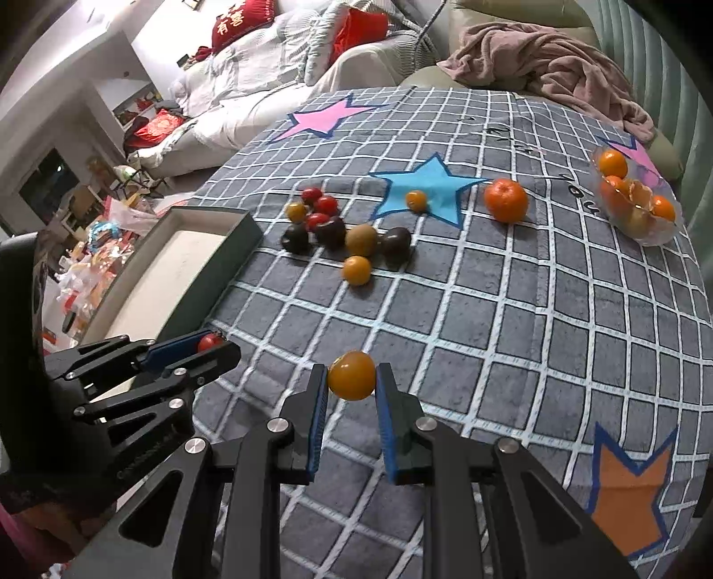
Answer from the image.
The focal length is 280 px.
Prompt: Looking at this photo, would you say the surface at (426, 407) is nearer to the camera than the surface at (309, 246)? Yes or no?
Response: yes

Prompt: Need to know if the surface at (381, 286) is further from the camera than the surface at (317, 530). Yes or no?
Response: yes

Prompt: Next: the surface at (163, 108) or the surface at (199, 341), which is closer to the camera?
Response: The surface at (199, 341) is in front.

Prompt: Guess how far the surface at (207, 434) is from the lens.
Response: Estimated at 7.0 inches.

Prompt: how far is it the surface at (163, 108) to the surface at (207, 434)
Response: Looks like 123.4 inches.

